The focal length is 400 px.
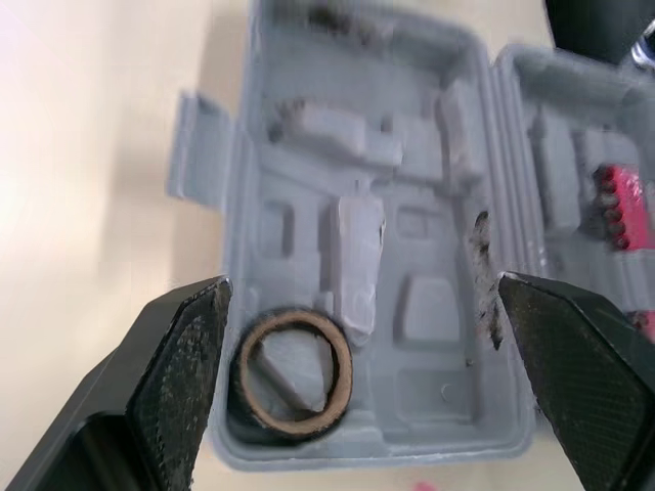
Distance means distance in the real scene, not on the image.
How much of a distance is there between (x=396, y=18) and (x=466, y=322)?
14.6cm

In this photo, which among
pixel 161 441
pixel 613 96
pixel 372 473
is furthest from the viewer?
pixel 613 96

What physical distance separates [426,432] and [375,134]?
0.399 ft

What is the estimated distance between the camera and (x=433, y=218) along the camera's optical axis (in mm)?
177

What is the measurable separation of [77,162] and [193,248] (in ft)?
0.17

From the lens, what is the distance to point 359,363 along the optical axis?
0.15 meters

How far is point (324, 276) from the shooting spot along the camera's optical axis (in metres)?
0.15

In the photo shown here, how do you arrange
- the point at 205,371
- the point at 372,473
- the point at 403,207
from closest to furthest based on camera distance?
the point at 205,371
the point at 372,473
the point at 403,207

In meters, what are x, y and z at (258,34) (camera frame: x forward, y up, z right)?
(0.167, 0.091, -0.030)

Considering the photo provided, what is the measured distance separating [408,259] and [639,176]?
5.92 inches

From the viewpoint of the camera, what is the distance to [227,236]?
140 mm

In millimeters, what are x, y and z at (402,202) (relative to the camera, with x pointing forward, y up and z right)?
(176, 22, 31)

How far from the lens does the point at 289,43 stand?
183mm

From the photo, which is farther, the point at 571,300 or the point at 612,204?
the point at 612,204

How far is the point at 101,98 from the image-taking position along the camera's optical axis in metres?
0.15

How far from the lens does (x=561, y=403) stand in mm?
78

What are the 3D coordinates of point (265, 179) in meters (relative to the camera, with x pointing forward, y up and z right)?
(0.156, 0.028, -0.025)

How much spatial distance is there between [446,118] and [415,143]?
25mm

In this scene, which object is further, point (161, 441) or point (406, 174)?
point (406, 174)

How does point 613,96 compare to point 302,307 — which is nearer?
point 302,307

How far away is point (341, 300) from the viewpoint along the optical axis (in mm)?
148

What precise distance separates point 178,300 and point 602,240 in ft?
0.69

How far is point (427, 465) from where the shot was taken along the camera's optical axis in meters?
0.14
